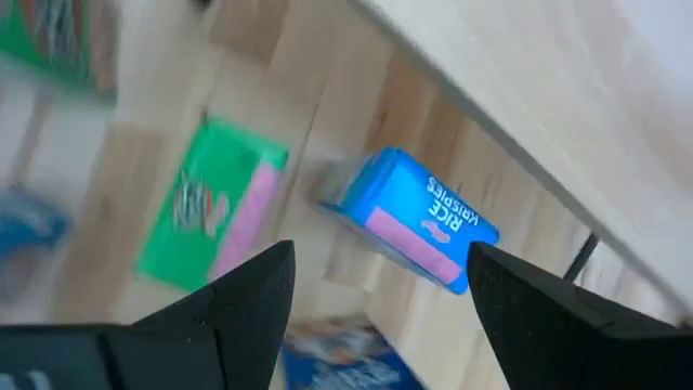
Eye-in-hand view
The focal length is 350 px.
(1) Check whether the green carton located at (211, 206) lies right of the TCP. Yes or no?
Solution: No.
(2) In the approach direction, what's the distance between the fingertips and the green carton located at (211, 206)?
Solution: 1.3 in.
